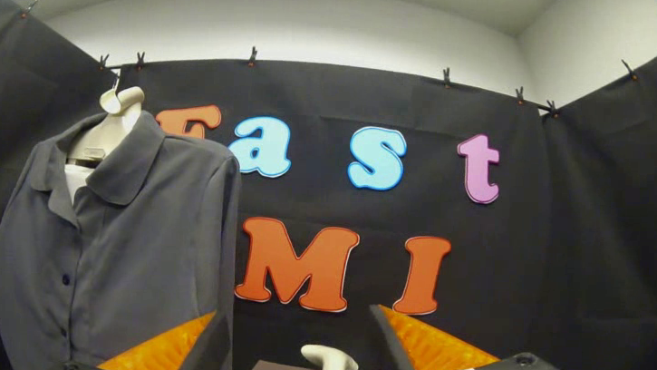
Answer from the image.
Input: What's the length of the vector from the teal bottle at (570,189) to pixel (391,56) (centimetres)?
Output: No teal bottle in view, so I can't say.
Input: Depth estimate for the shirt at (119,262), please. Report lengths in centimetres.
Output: 28.0 centimeters
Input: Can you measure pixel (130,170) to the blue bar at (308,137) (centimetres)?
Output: I don't see a blue bar.
